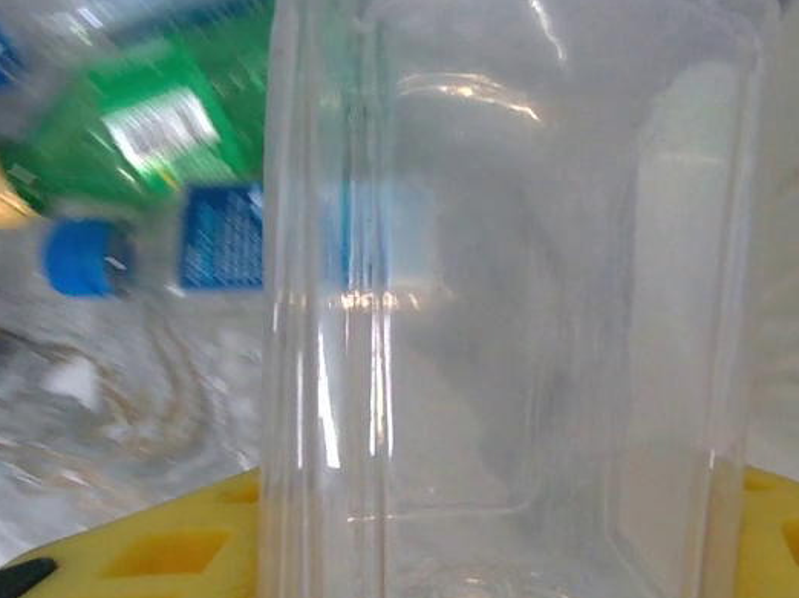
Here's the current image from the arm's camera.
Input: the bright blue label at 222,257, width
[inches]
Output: 1.1in
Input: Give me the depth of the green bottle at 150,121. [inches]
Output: 8.3in
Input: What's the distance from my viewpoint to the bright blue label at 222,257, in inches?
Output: 8.0in
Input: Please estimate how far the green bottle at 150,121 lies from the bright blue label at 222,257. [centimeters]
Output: 5.6cm
